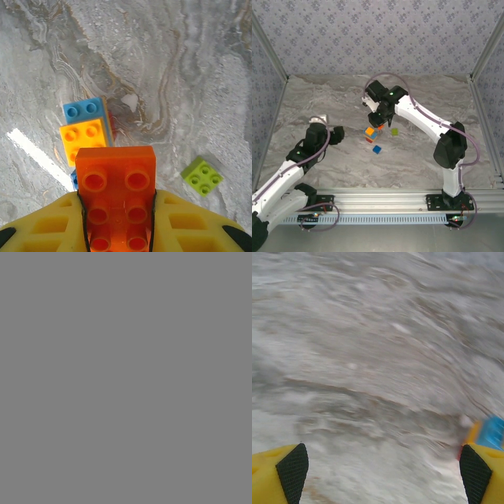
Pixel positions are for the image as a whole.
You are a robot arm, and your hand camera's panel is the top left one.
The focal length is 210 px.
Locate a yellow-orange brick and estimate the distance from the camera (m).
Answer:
(84, 139), 0.152 m

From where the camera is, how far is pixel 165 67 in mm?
239

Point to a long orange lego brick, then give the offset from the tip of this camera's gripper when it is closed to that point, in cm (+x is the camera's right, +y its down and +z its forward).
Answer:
[116,184], offset (0.0, -1.2, -0.9)

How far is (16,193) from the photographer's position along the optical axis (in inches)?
10.23

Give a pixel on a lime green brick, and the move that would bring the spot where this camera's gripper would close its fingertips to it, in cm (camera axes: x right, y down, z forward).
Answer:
(201, 176), offset (8.8, 2.0, 13.9)

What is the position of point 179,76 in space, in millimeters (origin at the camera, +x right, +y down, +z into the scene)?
(62, -57, 239)

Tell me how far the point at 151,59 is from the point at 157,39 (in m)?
0.02

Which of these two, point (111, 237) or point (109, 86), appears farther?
point (109, 86)

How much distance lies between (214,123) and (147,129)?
0.08 m

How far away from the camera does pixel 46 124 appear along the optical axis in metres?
0.25

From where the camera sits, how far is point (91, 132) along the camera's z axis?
152 mm

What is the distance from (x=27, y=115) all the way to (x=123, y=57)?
0.450ft

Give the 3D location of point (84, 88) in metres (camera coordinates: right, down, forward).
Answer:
(-0.050, -0.045, 0.243)

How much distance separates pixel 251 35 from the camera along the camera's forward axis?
233 millimetres

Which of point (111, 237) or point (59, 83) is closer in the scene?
point (111, 237)

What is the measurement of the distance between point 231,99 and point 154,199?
7.99 inches

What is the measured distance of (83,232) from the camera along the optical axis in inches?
2.78

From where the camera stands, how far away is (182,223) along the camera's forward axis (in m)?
0.07

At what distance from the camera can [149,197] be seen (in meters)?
0.09

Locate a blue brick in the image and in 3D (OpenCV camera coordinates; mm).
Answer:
[84, 109], at (-34, -14, 167)

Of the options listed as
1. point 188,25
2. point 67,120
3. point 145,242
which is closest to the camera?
point 145,242
